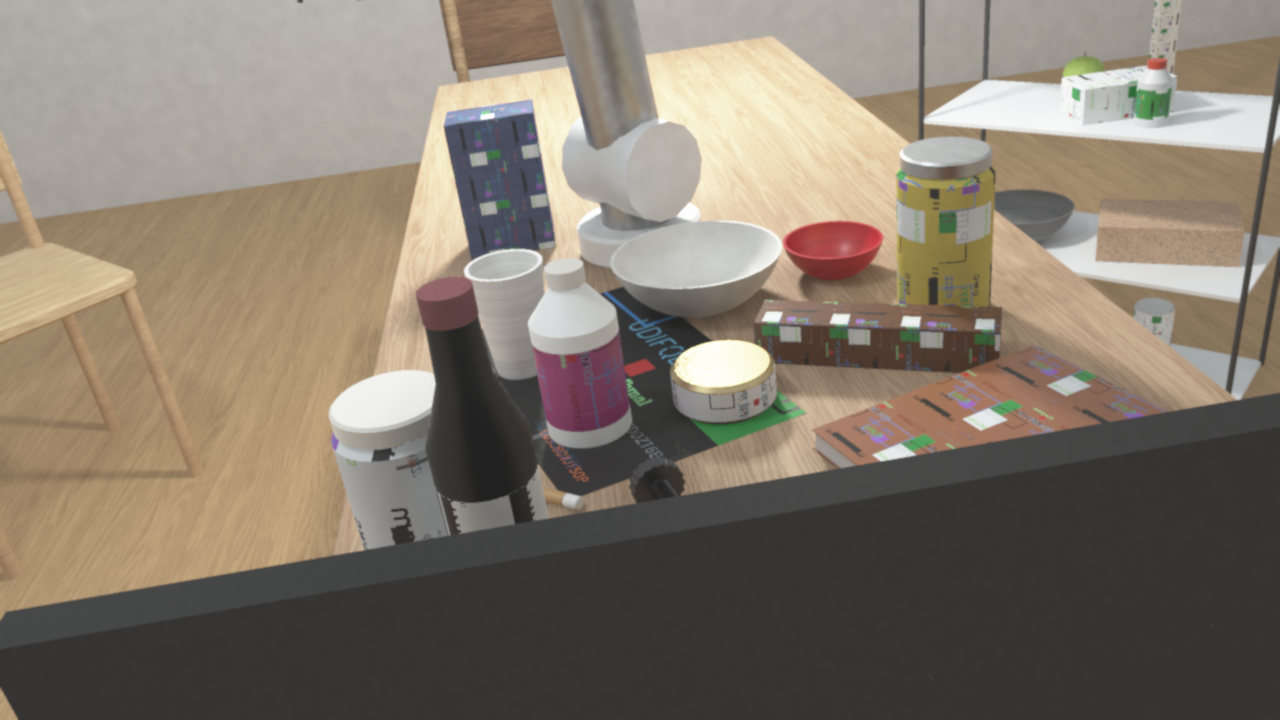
Q1. How far does the box at (500, 177) lie from the point of view of this shot? No need to be exact.
A1. In camera coordinates, the box at (500, 177) has a depth of 1171 millimetres.

Q2. What's the distance between the jar at (945, 222) and the bottle at (579, 360)? No need to be exact.
A2. The direct distance between the jar at (945, 222) and the bottle at (579, 360) works out to 336 millimetres.

Q3. Compare the point at (228, 76) with the bottle at (579, 360): which one is closer to the camera?
A3. Looking at the point at (228, 76) and the bottle at (579, 360), what sits nearer the lens is the bottle at (579, 360).

